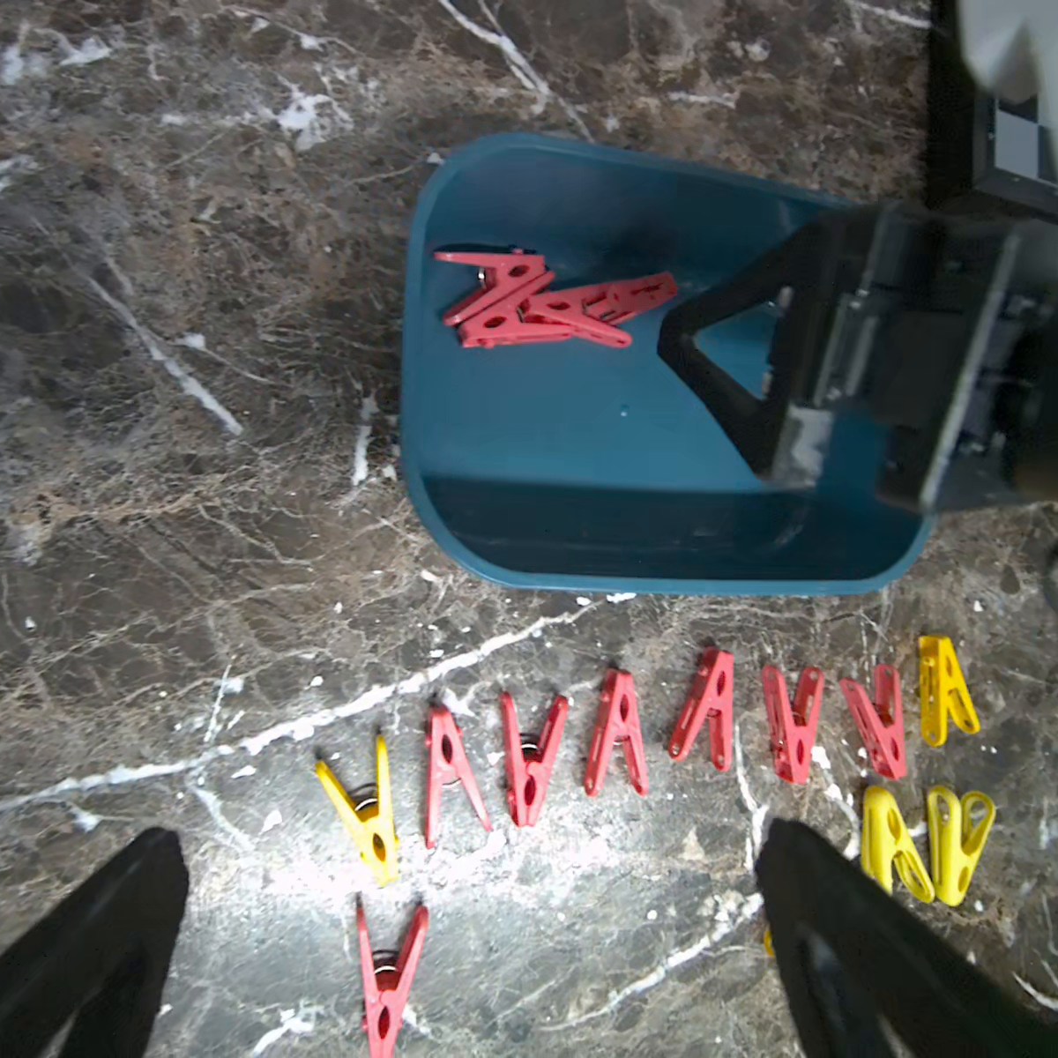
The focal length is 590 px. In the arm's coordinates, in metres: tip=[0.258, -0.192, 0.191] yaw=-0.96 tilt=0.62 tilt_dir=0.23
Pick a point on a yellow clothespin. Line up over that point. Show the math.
Yellow clothespin: pixel (370, 828)
Where the gripper would land: (363, 676)
Error right in the image: about 0.002 m
Error up in the image: about -0.058 m
Image right, in the arm's axes = (cos(yaw), sin(yaw)) = (cos(-0.96), sin(-0.96)) = (0.574, -0.819)
Image up, in the arm's axes = (-sin(yaw), cos(yaw)) = (0.819, 0.574)
Move = error right * image right + error up * image up = 0.002 * (0.574, -0.819) + (-0.058) * (0.819, 0.574) = (-0.046, -0.035) m
New position = tip + move = (0.258, -0.192) + (-0.046, -0.035) = (0.212, -0.227) m
Length of the move = sqrt((-0.046)^2 + (-0.035)^2) = 0.058 m
Lined up to begin with (within 0.02 m)? 0.058 >= 0.02, so no
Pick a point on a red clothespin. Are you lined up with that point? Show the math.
Red clothespin: pixel (447, 758)
Where the gripper would land: (363, 676)
Error right in the image: about 0.036 m
Error up in the image: about -0.034 m
Image right, in the arm's axes = (cos(yaw), sin(yaw)) = (cos(-0.96), sin(-0.96)) = (0.574, -0.819)
Image up, in the arm's axes = (-sin(yaw), cos(yaw)) = (0.819, 0.574)
Move = error right * image right + error up * image up = 0.036 * (0.574, -0.819) + (-0.034) * (0.819, 0.574) = (-0.007, -0.049) m
New position = tip + move = (0.258, -0.192) + (-0.007, -0.049) = (0.251, -0.241) m
Length of the move = sqrt((-0.007)^2 + (-0.049)^2) = 0.049 m
Lined up (within 0.02 m)? 0.049 >= 0.02, so no
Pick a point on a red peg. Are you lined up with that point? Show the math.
Red peg: pixel (617, 729)
Where the gripper would land: (363, 676)
Error right in the image: about 0.117 m
Error up in the image: about -0.026 m
Image right, in the arm's axes = (cos(yaw), sin(yaw)) = (cos(-0.96), sin(-0.96)) = (0.574, -0.819)
Image up, in the arm's axes = (-sin(yaw), cos(yaw)) = (0.819, 0.574)
Move = error right * image right + error up * image up = 0.117 * (0.574, -0.819) + (-0.026) * (0.819, 0.574) = (0.046, -0.111) m
New position = tip + move = (0.258, -0.192) + (0.046, -0.111) = (0.304, -0.303) m
Length of the move = sqrt(0.046^2 + (-0.111)^2) = 0.120 m
Lined up (within 0.02 m)? 0.120 >= 0.02, so no
